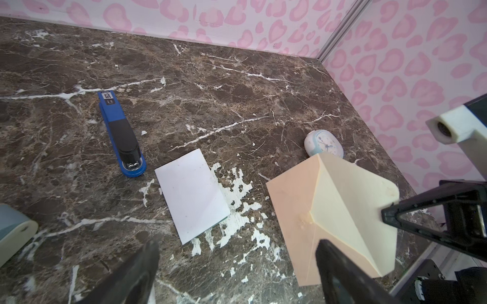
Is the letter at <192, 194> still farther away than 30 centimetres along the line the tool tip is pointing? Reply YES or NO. NO
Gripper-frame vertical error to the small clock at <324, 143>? You'd move 94 millimetres down.
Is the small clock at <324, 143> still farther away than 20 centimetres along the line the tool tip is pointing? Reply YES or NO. YES
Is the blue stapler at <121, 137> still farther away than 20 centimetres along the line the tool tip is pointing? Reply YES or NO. NO
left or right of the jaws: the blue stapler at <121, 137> For the blue stapler at <121, 137>, it's left.
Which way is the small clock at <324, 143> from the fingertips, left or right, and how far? Approximately 232 millimetres right.
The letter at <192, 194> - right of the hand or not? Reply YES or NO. NO
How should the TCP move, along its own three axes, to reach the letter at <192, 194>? The gripper should go 72 millimetres left, 101 millimetres down and 166 millimetres forward.
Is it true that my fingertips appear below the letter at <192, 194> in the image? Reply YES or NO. YES.
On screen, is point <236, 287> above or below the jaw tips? In the photo, point <236, 287> is below the jaw tips.
